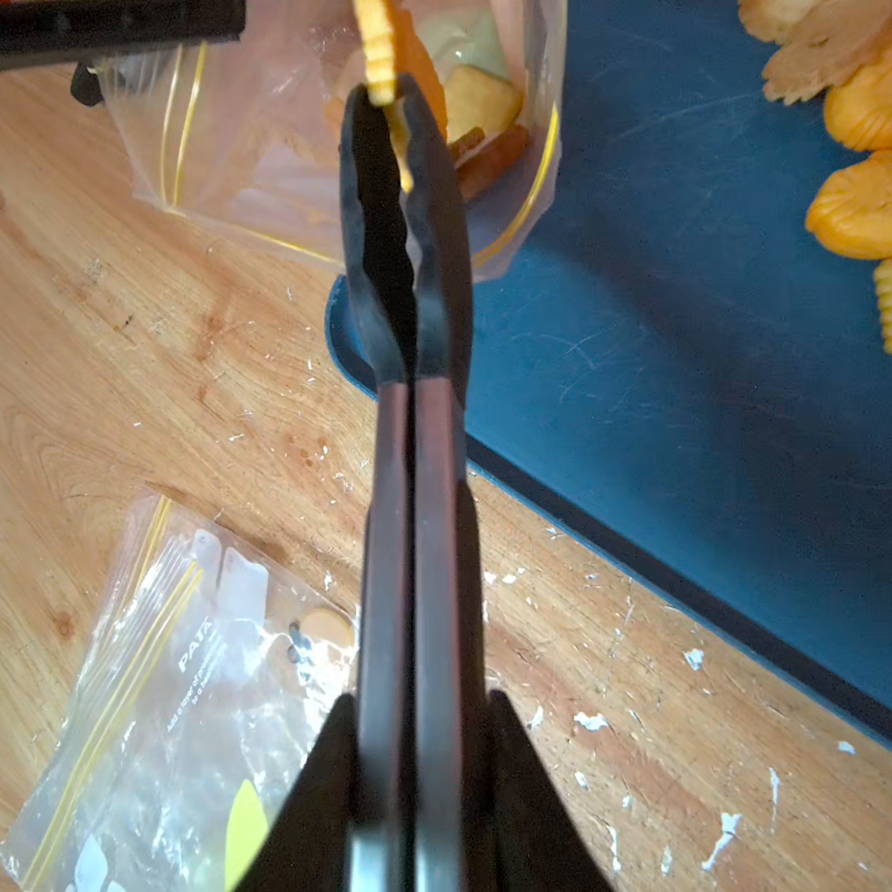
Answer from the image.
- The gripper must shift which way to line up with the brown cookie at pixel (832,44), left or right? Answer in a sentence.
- To reach the brown cookie at pixel (832,44), the hand has to go right.
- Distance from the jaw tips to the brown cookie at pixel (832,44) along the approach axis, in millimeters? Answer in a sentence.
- The axial distance from the jaws to the brown cookie at pixel (832,44) is 157 millimeters.
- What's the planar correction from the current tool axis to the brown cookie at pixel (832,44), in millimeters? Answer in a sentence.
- The sideways and vertical offset from the gripper's axis to the brown cookie at pixel (832,44) is 145 millimeters to the right and 125 millimeters up.
